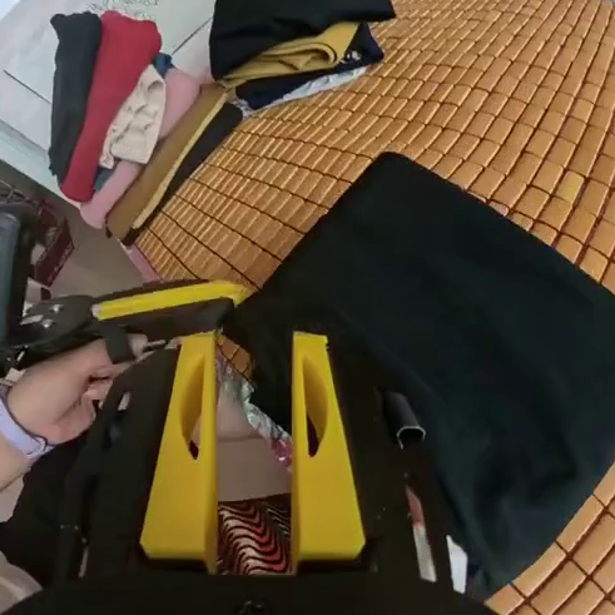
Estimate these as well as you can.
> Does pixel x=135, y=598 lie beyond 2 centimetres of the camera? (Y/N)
Y.
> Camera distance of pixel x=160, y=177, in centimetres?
Looks like 54.6 centimetres.
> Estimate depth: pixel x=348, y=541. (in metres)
I'd say 0.057 metres.
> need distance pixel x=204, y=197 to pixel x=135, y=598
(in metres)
roughly 0.551 metres
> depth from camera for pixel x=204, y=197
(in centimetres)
Around 52.5 centimetres.
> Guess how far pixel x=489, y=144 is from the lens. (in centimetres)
Somewhere near 32.1 centimetres.
